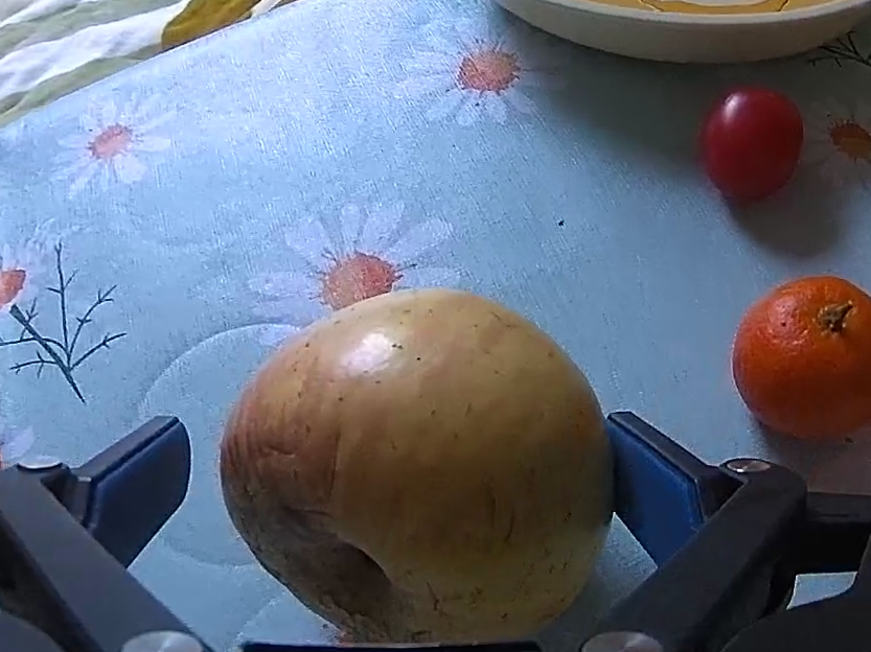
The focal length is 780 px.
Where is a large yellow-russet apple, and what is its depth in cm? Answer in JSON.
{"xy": [413, 463], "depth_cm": 10.6}
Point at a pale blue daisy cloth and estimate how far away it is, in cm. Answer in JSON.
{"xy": [372, 137], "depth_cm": 25.4}
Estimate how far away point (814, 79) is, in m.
0.230
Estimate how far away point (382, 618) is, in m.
0.116
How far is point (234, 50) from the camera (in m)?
0.303
